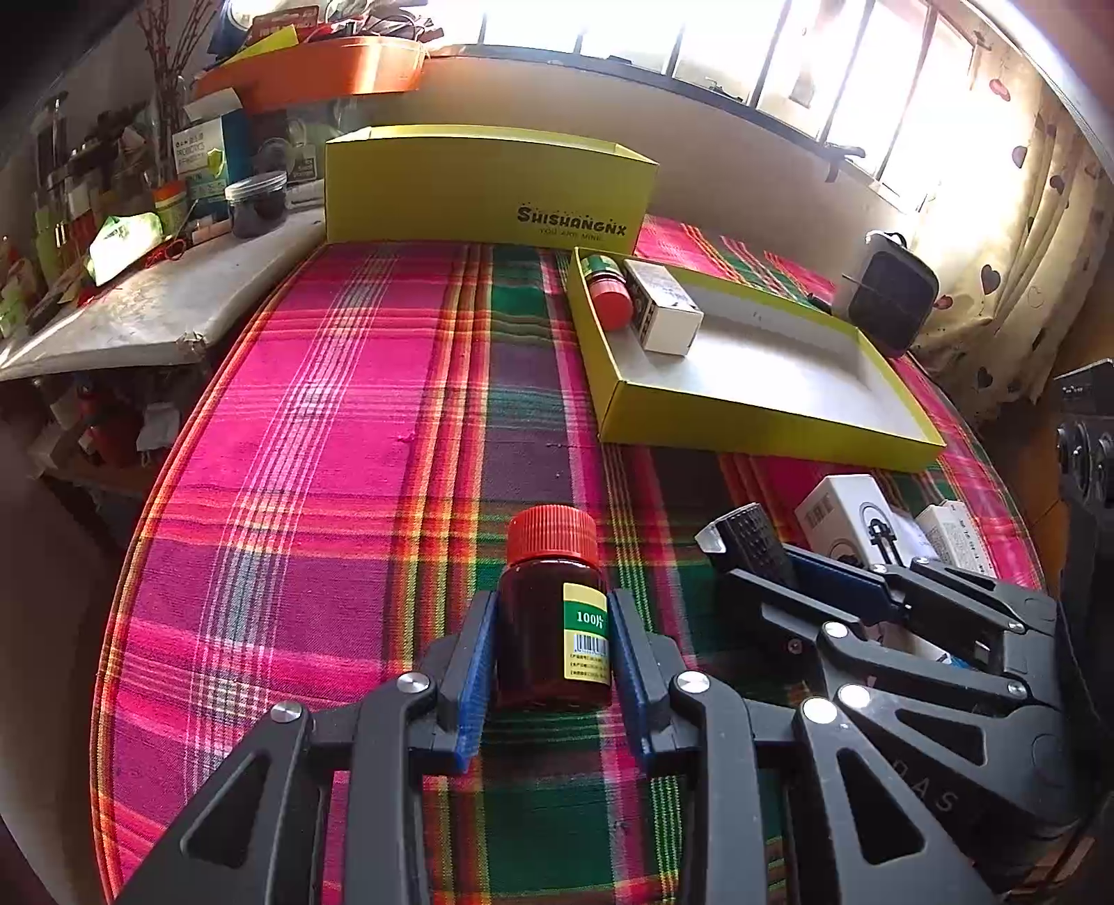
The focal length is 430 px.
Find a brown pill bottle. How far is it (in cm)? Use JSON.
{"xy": [551, 620], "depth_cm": 10.0}
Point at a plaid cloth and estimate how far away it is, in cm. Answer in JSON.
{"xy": [404, 397], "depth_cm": 18.7}
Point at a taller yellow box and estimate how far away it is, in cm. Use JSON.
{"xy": [470, 184], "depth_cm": 26.8}
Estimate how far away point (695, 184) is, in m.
0.510
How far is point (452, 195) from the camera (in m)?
0.274
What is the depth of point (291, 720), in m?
0.061
